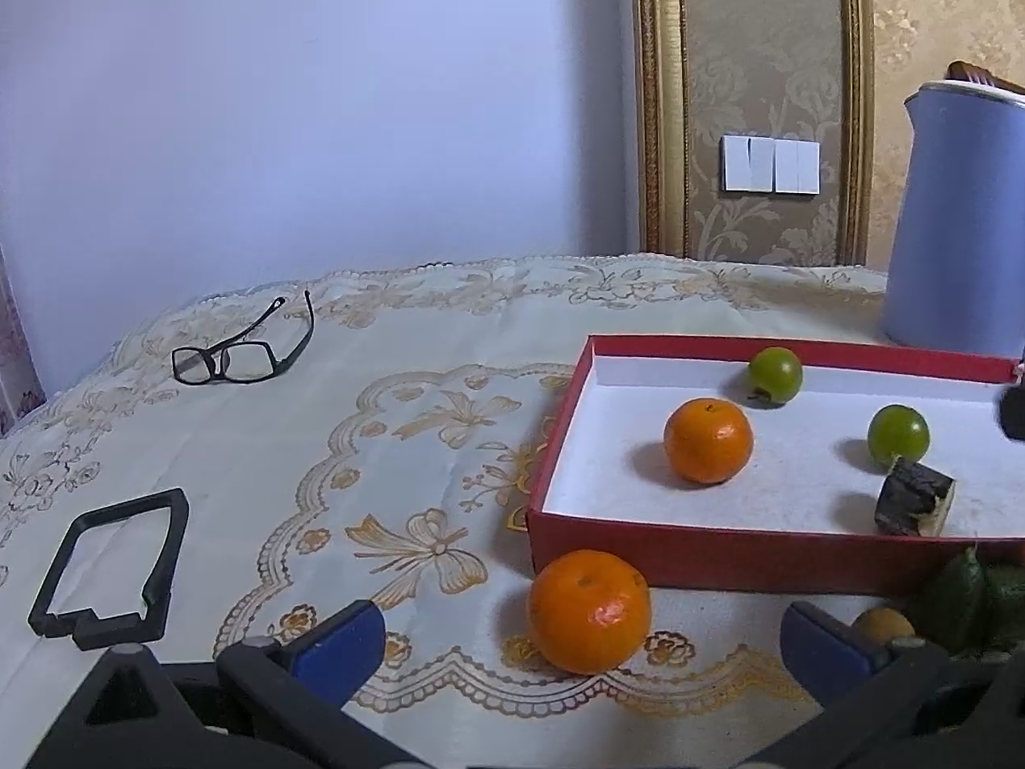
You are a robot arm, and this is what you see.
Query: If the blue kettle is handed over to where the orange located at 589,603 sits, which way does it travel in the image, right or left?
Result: left
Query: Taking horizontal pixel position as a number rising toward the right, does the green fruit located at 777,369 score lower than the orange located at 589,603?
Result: no
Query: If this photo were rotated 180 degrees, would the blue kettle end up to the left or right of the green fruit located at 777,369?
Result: left
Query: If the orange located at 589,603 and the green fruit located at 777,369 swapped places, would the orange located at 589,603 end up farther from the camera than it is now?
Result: yes
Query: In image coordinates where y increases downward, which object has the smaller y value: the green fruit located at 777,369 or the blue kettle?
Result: the blue kettle
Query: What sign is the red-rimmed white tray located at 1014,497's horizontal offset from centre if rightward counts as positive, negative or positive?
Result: positive
